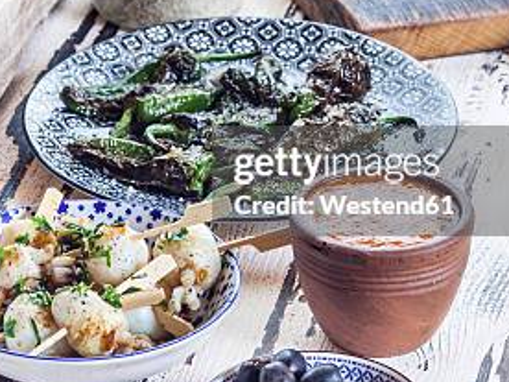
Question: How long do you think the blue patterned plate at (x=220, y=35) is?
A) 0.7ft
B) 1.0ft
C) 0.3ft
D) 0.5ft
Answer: A

